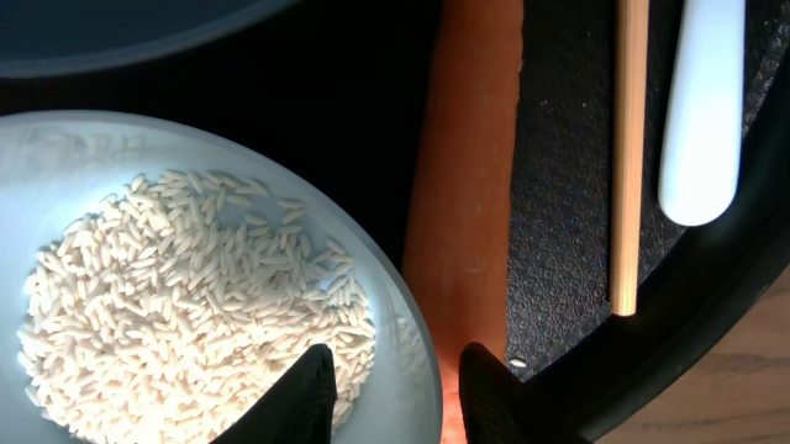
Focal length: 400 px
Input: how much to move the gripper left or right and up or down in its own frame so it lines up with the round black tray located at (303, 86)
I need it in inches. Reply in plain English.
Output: The sideways and vertical offset from the gripper's axis to the round black tray located at (303, 86) is 1.0 in to the left and 2.3 in up.
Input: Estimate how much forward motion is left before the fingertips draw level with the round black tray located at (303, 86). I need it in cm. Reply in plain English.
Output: To be level with the round black tray located at (303, 86), the gripper must still advance 4.1 cm.
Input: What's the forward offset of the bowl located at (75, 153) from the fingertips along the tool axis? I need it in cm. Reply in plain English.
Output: The along-axis distance from the fingertips to the bowl located at (75, 153) works out to 2.0 cm.
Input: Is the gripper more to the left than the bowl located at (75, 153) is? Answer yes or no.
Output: no
